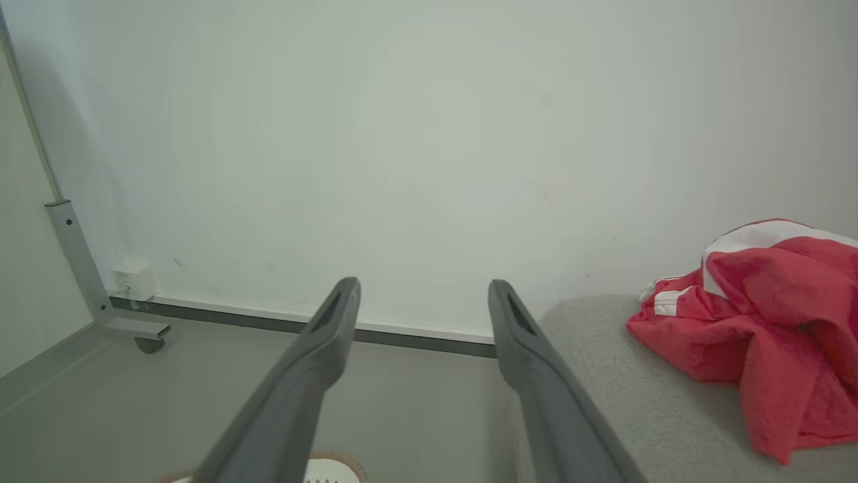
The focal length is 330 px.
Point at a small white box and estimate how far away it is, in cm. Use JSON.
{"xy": [132, 274], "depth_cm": 84.9}
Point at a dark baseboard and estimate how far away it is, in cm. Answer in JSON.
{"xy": [474, 349], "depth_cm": 82.9}
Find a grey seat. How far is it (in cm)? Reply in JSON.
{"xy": [671, 414], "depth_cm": 27.6}
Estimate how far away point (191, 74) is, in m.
0.653
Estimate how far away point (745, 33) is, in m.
0.489
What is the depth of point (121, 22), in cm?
62.6
